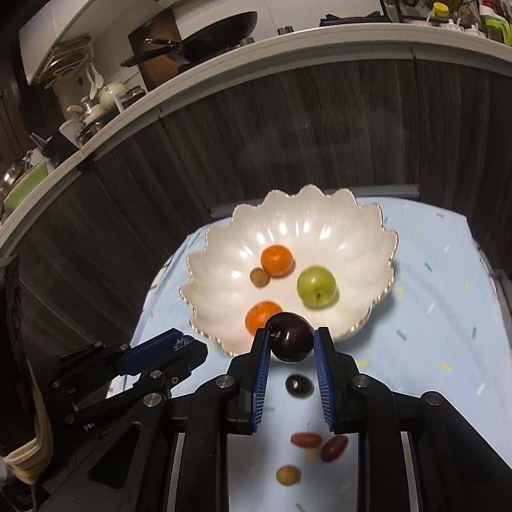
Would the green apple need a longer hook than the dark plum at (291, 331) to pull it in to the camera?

Yes

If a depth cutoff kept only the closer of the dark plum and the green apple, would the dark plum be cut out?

No

